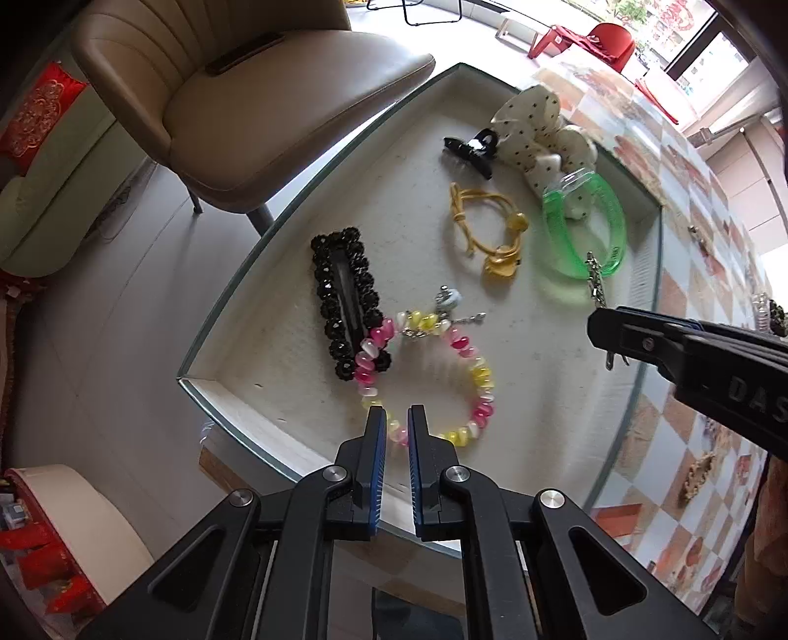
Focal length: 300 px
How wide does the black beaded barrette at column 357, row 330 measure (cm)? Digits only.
3.0
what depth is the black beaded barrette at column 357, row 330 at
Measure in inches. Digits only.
5.8
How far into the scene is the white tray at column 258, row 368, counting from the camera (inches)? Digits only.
5.8
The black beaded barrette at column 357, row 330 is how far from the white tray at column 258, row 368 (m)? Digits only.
0.057
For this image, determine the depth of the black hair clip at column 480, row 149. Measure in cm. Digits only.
16.6
